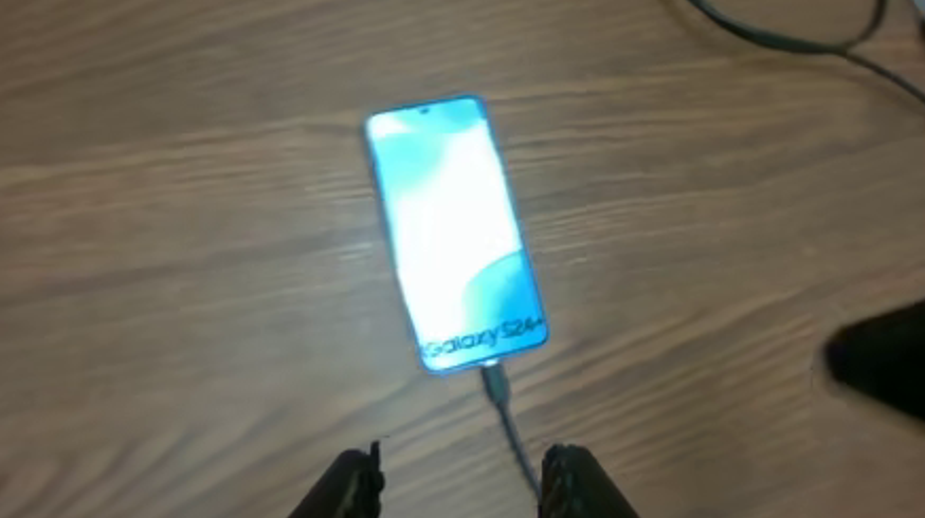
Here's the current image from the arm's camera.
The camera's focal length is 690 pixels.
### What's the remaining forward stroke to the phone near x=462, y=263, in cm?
28.4

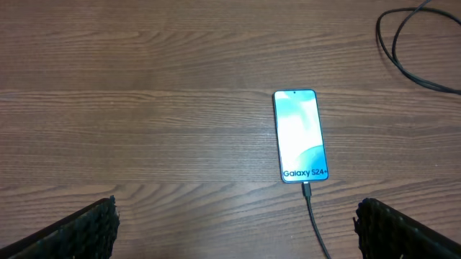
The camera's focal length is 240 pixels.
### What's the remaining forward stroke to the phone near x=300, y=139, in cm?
27.2

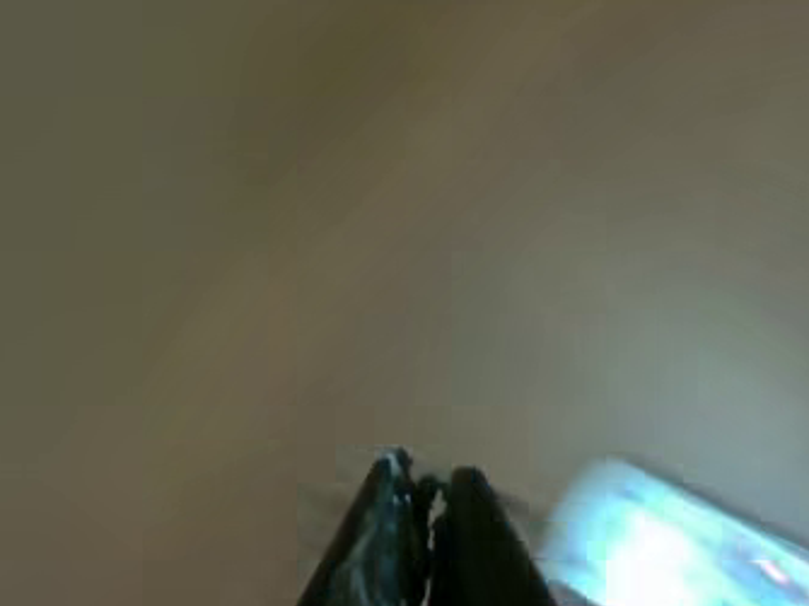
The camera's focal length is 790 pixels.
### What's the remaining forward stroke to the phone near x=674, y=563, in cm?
20.1

